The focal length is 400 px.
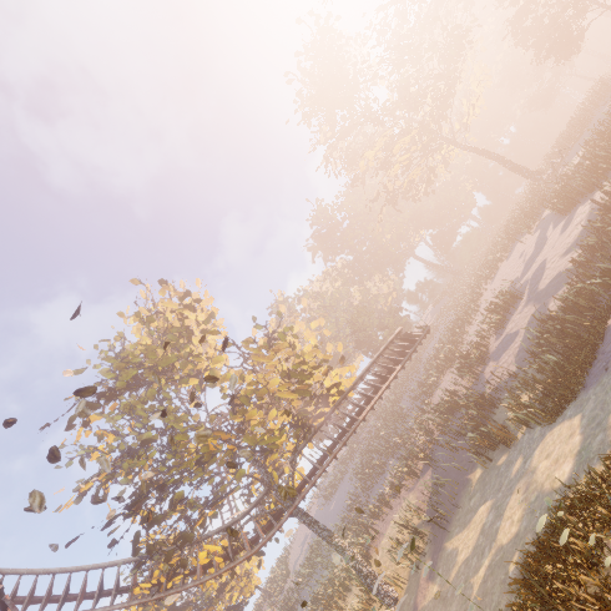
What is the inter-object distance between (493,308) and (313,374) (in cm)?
1565

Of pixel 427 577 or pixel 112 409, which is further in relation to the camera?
pixel 112 409

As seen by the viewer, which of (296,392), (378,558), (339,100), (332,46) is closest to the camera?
(296,392)

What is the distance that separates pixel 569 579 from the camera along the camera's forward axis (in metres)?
6.09

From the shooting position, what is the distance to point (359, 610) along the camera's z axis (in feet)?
68.9

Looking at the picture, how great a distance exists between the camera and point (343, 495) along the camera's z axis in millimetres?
50401

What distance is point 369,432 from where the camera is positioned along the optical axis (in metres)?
56.8

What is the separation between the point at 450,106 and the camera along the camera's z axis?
1470 inches

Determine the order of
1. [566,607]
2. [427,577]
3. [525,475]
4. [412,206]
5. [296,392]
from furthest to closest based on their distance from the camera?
1. [412,206]
2. [296,392]
3. [427,577]
4. [525,475]
5. [566,607]

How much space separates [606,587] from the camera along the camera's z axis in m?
4.98

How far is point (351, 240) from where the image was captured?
77.6 meters

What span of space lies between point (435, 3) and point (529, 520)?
137ft

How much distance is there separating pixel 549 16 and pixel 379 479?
4615cm

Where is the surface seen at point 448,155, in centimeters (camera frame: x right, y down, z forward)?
(1613, -1679, 4528)

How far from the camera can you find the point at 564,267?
21.2m

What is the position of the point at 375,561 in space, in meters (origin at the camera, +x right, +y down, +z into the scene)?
(2.18, 7.95, 11.97)

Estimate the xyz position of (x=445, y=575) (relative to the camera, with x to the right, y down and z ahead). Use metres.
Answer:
(5.20, 10.03, 14.26)

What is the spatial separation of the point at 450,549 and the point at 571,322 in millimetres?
10776

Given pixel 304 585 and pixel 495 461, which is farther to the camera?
pixel 304 585

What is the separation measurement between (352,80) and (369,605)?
139 feet

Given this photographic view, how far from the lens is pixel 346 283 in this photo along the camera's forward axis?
248 feet

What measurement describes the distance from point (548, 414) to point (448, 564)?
715 centimetres
